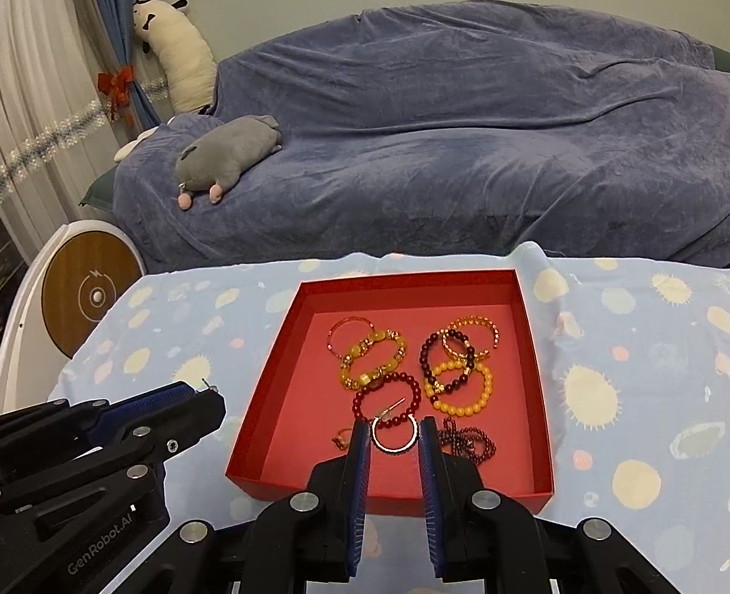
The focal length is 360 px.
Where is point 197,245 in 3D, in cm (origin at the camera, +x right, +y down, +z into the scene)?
(-55.3, -18.0, 111.0)

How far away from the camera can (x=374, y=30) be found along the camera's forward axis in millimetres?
1138

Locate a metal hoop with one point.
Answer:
(394, 433)

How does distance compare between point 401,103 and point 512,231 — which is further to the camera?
point 401,103

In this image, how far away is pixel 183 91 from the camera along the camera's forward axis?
148.6cm

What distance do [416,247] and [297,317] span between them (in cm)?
60.0

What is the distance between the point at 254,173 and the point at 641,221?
1145mm

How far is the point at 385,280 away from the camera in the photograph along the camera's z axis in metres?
0.401

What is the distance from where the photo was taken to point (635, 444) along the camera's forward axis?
0.228m

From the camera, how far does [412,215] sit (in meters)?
0.892

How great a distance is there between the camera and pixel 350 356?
37.5cm

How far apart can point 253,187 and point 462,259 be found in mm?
797

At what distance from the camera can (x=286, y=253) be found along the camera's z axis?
1047mm

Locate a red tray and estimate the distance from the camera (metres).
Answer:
[264, 418], 0.316 metres

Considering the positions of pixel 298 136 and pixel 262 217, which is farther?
pixel 298 136

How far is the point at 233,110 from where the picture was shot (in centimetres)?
143.5

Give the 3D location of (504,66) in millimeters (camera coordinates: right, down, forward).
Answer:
(441, -799, 987)

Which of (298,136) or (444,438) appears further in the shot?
(298,136)

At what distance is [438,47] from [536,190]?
699 millimetres
